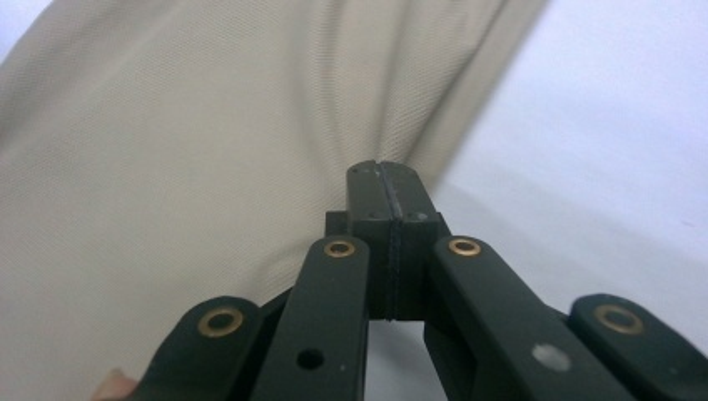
**I need to know: is point 428,343 nearer the camera than point 293,77 is? Answer yes or no.**
Yes

**What distance is point 404,86 from the camera at?**
~127 mm

**what is distance of point 379,263 to the camera**
~82 mm

**I want the one farther from the camera, point 87,286 or point 204,139.**
Point 204,139

**Find the distance between point 171,351 and the camera.**
~52 mm

